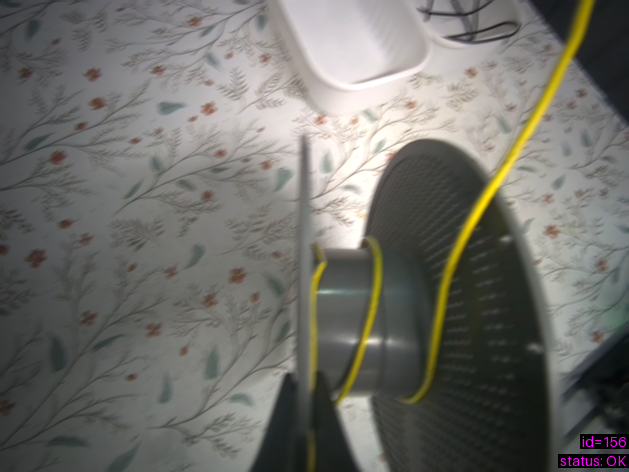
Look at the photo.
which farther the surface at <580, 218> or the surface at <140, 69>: surface at <580, 218>
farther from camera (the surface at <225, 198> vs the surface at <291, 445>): surface at <225, 198>
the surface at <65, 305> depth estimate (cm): 24.6
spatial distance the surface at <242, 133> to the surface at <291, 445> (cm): 32.4
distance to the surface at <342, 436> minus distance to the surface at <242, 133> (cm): -26.0
